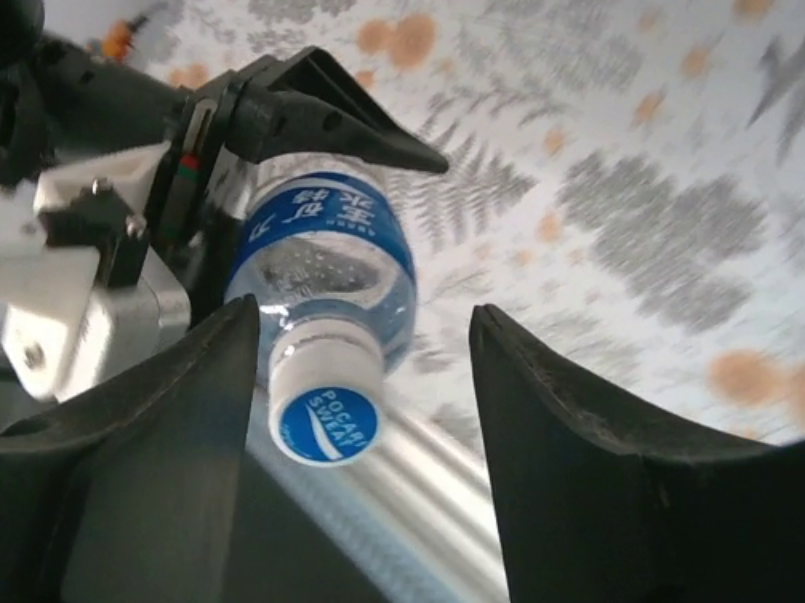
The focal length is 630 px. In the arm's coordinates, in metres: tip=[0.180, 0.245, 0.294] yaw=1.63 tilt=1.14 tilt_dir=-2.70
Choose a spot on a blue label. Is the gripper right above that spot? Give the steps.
Blue label: at (330, 423)
Going straight down, the gripper lands at: (680, 317)
Offset right in the picture ≈ -0.013 m
Offset up in the picture ≈ -0.027 m
Picture right, in the arm's axes = (cos(yaw), sin(yaw)) = (cos(1.63), sin(1.63)) = (-0.059, 0.998)
Picture up, in the arm's axes = (-sin(yaw), cos(yaw)) = (-0.998, -0.059)
Move = offset right · picture right + offset up · picture up = -0.013 · (-0.059, 0.998) + (-0.027) · (-0.998, -0.059) = (0.028, -0.011) m
Target = tip + move = (0.180, 0.245) + (0.028, -0.011) = (0.208, 0.234) m
Distance to move = √(0.028² + (-0.011)²) = 0.030 m
Lined up (within 0.02 m)? 0.030 ≥ 0.02, so no
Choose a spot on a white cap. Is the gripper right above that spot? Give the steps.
White cap: at (327, 363)
Going straight down, the gripper lands at: (680, 317)
Offset right in the picture ≈ -0.013 m
Offset up in the picture ≈ -0.012 m
Picture right, in the arm's axes = (cos(yaw), sin(yaw)) = (cos(1.63), sin(1.63)) = (-0.059, 0.998)
Picture up, in the arm's axes = (-sin(yaw), cos(yaw)) = (-0.998, -0.059)
Move = offset right · picture right + offset up · picture up = -0.013 · (-0.059, 0.998) + (-0.012) · (-0.998, -0.059) = (0.013, -0.012) m
Target = tip + move = (0.180, 0.245) + (0.013, -0.012) = (0.193, 0.233) m
Distance to move = √(0.013² + (-0.012)²) = 0.018 m
Lined up (within 0.02 m)? 0.018 < 0.02, so yes
